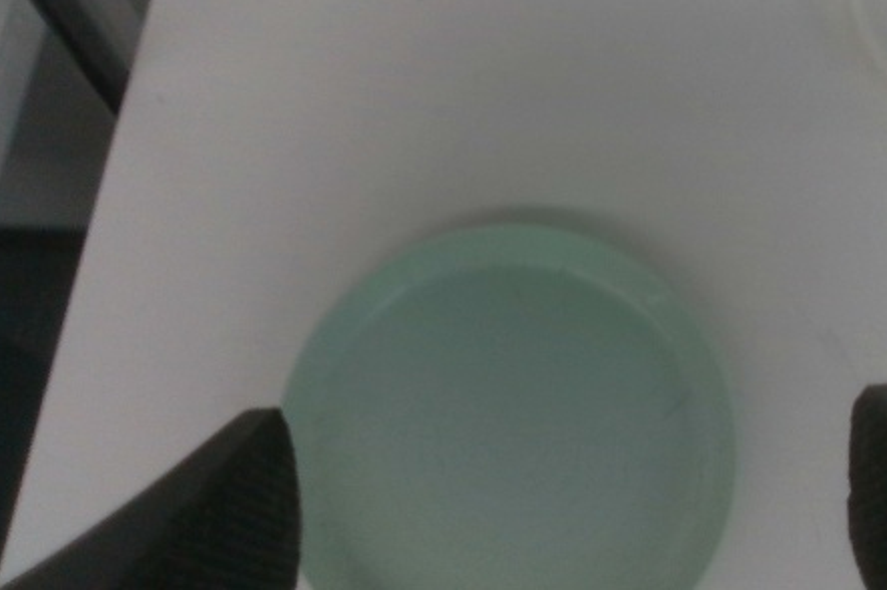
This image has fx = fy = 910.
With the gripper as reference, the mint green bowl at pixel <508, 408> sits to the left.
In the gripper's forward direction, the gap from the tips to the mint green bowl at pixel <508, 408> measures 22.9 cm.
